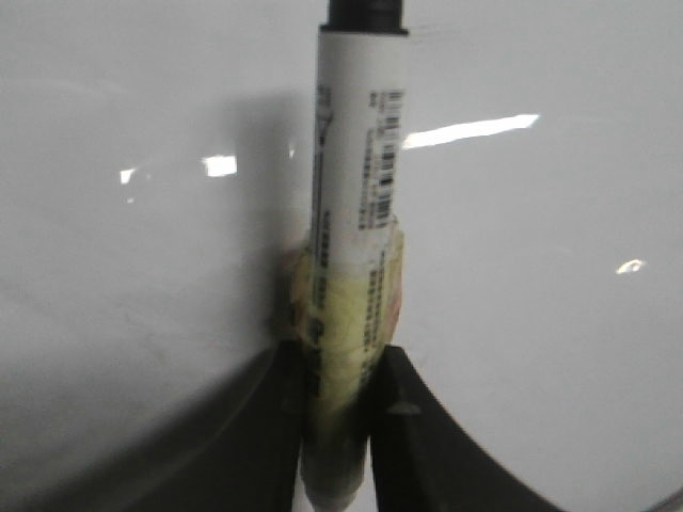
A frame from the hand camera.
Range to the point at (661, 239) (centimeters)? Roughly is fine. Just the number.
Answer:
20
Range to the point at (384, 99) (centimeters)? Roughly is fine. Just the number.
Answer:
9
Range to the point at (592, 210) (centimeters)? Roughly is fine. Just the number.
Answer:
18
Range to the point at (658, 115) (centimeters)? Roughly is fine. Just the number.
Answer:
18
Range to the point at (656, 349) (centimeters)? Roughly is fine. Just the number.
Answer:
21
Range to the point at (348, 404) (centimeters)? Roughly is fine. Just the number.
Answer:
11
